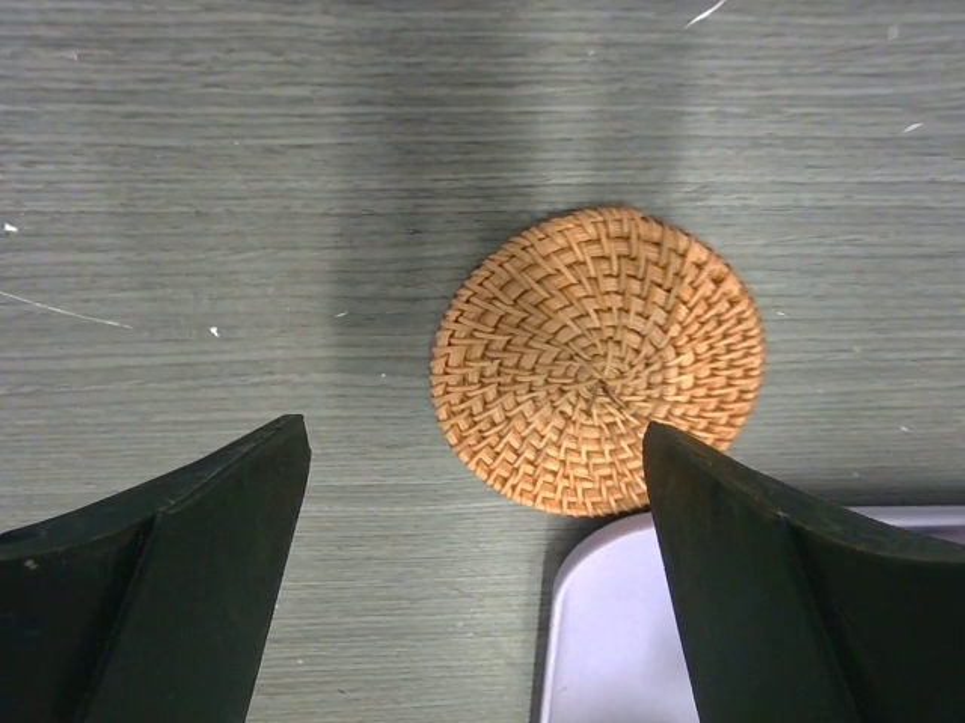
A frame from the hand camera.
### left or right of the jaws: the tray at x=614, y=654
right

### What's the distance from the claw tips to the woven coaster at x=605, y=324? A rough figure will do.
2 inches

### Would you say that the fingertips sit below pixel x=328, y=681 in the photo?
no

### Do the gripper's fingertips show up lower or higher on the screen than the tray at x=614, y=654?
higher

